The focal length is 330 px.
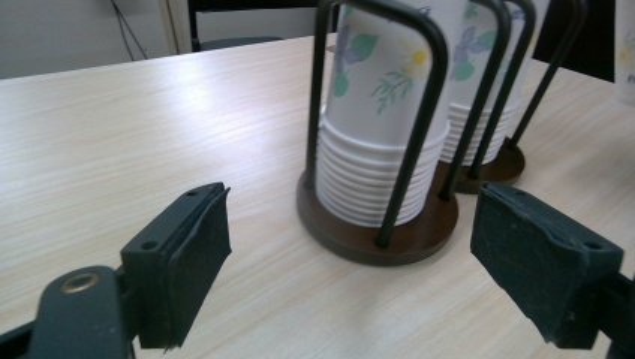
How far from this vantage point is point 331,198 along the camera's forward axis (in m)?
0.194

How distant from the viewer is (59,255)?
0.183 m

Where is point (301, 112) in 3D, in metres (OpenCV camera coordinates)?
(-0.016, -0.068, 0.330)

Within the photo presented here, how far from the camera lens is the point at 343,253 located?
0.616 ft

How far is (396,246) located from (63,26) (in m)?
1.471

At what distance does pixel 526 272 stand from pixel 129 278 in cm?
8.6

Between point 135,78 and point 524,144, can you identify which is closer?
point 524,144

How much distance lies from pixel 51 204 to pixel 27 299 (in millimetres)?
75

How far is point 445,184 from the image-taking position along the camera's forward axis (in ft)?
0.692

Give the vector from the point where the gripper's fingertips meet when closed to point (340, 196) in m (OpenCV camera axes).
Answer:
(0.004, 0.002, 0.074)

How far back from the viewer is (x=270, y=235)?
0.202 meters

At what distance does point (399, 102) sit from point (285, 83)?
266 millimetres

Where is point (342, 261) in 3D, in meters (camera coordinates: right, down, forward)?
(0.014, 0.047, 0.189)

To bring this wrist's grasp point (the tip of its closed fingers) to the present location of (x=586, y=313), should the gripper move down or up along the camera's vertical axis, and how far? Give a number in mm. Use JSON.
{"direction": "down", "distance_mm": 19}

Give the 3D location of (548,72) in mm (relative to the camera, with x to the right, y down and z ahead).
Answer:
(166, -77, 232)

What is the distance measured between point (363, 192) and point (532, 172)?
17.6cm

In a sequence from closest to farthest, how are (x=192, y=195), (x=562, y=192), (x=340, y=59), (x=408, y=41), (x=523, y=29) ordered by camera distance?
(x=192, y=195), (x=408, y=41), (x=340, y=59), (x=523, y=29), (x=562, y=192)

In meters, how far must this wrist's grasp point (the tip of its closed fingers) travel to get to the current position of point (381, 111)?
0.058

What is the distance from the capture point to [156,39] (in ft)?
4.396

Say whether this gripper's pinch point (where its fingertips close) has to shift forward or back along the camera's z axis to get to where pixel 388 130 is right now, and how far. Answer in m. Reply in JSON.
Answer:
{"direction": "forward", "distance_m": 0.042}

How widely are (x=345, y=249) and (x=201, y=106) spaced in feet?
0.751

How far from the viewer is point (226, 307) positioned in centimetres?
16.4

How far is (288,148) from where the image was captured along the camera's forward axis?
27.8cm

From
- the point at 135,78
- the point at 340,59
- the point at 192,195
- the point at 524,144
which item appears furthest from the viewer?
the point at 135,78

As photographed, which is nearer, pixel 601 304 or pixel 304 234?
pixel 601 304

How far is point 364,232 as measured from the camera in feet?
0.622

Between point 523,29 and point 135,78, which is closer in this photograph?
point 523,29
